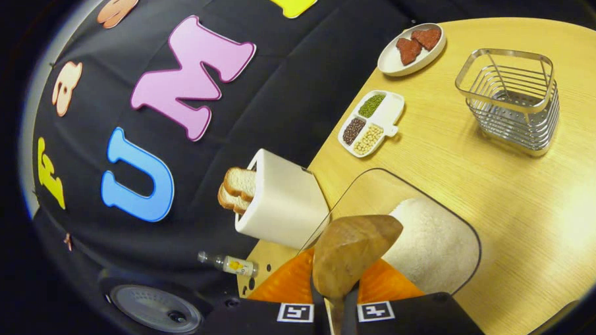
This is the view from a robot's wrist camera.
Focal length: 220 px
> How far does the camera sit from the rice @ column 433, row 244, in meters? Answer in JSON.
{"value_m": 0.182}
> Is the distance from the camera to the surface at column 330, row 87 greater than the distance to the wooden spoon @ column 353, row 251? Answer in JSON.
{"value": true}
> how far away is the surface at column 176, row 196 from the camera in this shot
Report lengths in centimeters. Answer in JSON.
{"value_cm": 62.4}
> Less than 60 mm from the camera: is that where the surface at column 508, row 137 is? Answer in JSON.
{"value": false}
